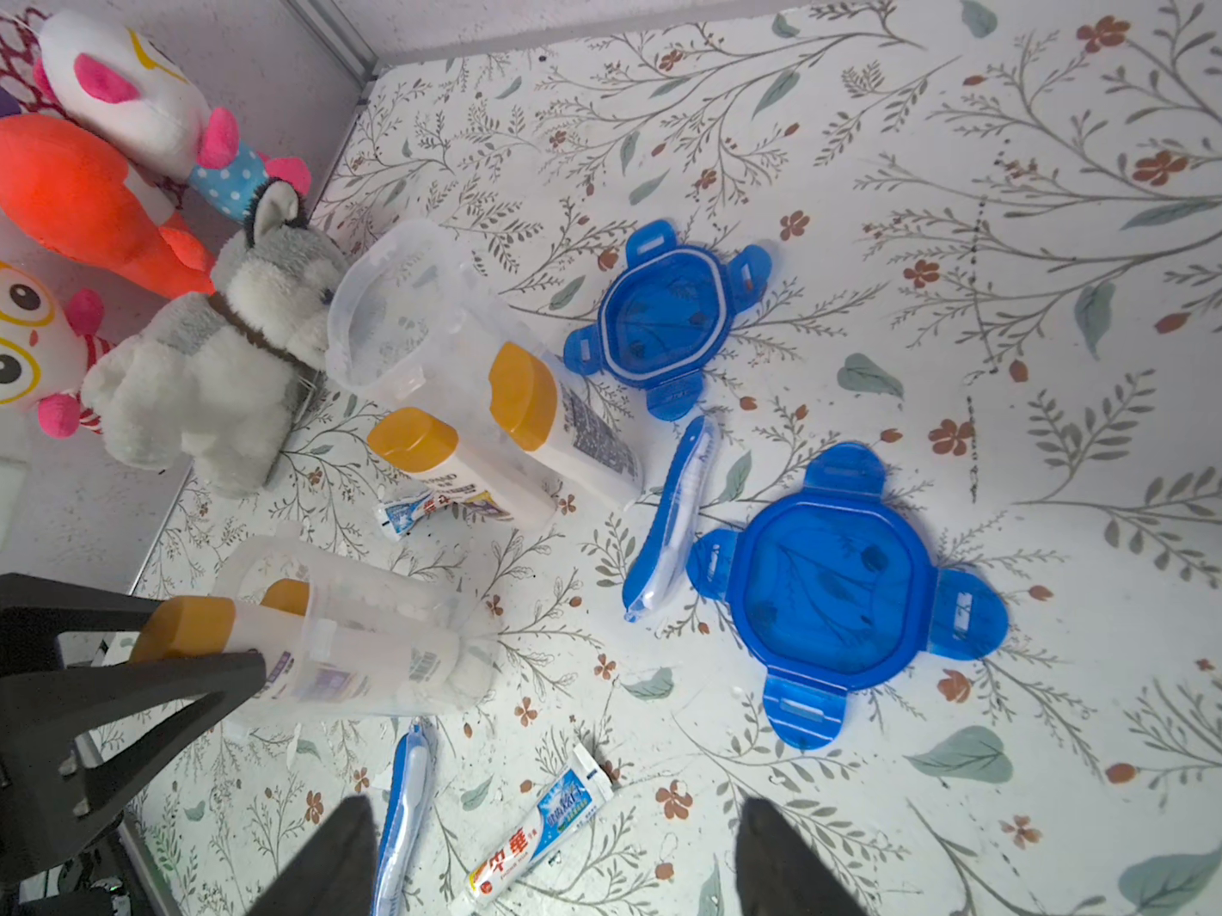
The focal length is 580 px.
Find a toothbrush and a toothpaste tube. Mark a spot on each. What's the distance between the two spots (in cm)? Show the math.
Toothbrush: at (402, 823), depth ≈ 34.0 cm
Toothpaste tube: at (532, 839), depth ≈ 29.4 cm
Offset across the image ≈ 8.0 cm
Depth offset = 34.0 - 29.4 = 4.6 cm
Straight-line distance = sqrt(offset across the image^2 + depth offset^2) = sqrt(8.0^2 + 4.6^2) = 9.2 cm
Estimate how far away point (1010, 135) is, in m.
0.28
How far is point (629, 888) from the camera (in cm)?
27.9
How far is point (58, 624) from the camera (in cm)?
20.1
